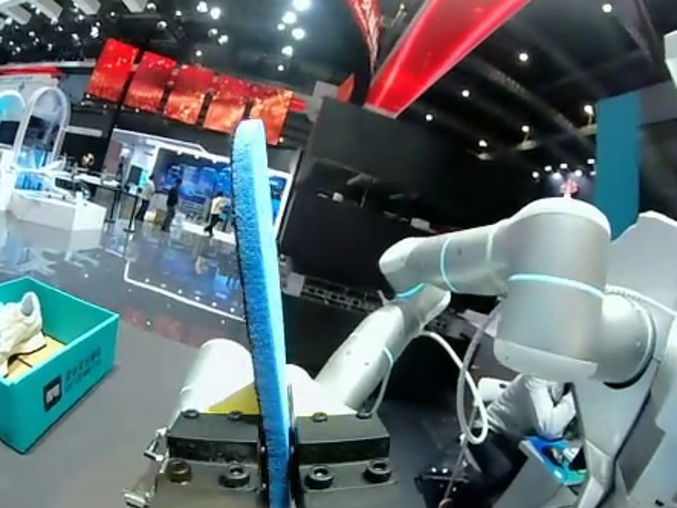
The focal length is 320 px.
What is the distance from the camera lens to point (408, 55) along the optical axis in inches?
175.33

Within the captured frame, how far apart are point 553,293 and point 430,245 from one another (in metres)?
0.303

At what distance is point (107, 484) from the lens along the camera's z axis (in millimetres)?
293

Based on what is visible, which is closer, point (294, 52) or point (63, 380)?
point (63, 380)

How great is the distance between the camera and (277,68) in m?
6.174

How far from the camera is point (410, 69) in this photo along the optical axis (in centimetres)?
472.4

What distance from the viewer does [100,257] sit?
352.9 centimetres

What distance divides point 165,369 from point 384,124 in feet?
6.953

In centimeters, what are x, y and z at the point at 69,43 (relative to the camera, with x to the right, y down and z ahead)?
(-627.5, -536.7, 453.6)

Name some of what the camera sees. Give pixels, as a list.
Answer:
- insole (259, 279)

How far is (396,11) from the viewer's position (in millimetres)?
4190

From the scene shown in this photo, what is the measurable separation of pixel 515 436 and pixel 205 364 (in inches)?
52.06

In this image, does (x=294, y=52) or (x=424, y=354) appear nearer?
(x=424, y=354)

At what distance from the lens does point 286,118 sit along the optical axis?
21.008ft

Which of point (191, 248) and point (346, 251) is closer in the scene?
point (346, 251)

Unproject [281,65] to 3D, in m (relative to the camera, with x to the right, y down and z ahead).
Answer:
(-1.088, -4.113, 6.102)

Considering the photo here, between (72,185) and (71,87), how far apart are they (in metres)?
3.208

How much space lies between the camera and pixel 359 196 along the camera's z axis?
2.681 metres
